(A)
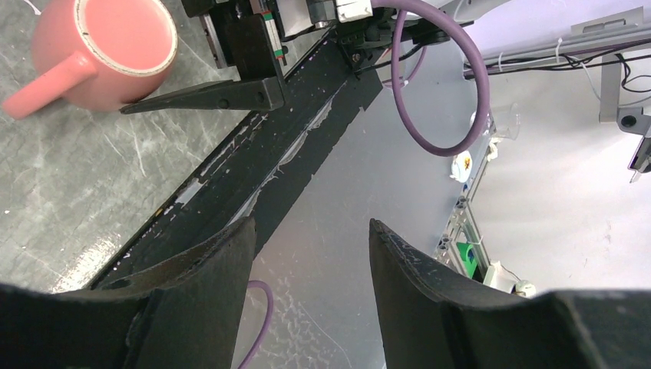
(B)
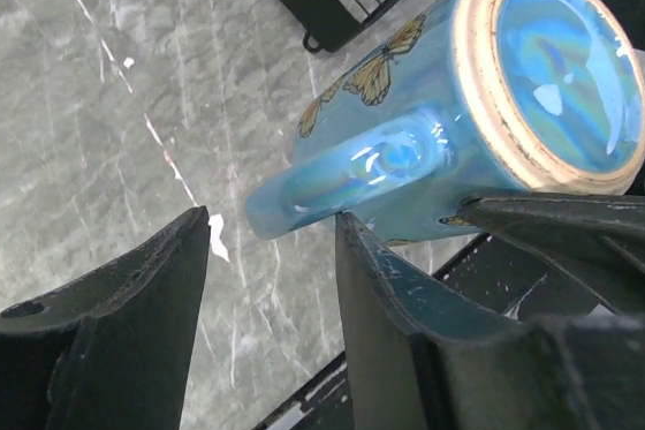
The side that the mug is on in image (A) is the left.
